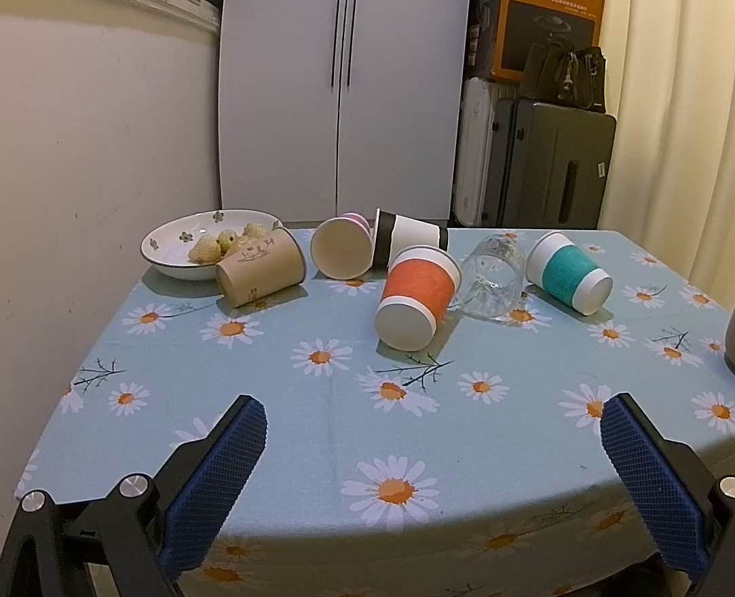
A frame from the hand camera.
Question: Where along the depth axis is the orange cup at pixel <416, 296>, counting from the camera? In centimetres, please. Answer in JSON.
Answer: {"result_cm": 36.6}

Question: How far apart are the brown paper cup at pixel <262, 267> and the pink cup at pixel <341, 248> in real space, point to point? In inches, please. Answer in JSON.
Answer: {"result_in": 4.1}

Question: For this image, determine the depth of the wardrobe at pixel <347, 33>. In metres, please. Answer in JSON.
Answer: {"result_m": 1.427}

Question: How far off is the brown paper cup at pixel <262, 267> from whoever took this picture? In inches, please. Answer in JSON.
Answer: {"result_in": 17.2}

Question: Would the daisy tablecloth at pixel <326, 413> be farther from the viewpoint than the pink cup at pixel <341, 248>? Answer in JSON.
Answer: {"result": false}

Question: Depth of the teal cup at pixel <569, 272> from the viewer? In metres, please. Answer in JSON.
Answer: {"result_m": 0.431}

